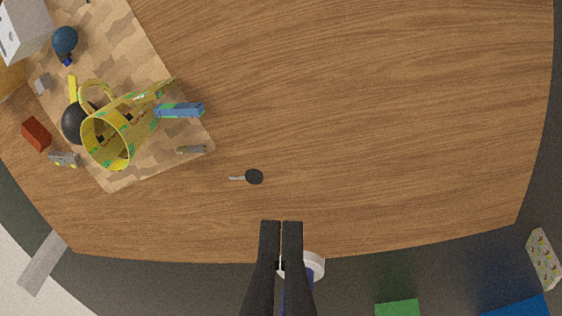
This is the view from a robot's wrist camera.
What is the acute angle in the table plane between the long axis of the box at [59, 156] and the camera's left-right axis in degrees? Approx. 0 deg.
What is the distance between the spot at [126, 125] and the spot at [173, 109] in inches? Approx. 2.4 inches.
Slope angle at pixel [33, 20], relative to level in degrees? Approx. 90 deg.
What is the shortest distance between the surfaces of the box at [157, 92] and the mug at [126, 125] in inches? Approx. 0.8 inches.
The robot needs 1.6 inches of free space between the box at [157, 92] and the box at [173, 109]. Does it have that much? No.
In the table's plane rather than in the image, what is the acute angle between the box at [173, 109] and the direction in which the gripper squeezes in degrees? Approx. 3 deg.
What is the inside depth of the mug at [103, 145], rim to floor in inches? Approx. 2.9 inches.
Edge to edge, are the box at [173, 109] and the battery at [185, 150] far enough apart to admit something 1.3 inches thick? Yes.
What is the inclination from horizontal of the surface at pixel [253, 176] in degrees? Approx. 0 deg.
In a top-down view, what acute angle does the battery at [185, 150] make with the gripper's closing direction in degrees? Approx. 9 deg.
